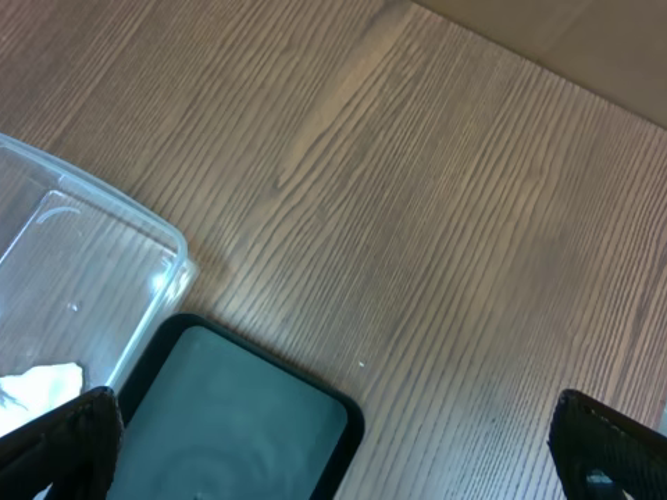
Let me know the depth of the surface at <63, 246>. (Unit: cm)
The depth is 40.9 cm.
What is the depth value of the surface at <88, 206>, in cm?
About 41.8 cm.
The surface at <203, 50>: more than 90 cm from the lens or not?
No
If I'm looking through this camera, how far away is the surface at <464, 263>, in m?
Close to 0.429 m.
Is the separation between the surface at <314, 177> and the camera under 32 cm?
No
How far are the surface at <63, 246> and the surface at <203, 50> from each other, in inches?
Straight line: 9.3 in.
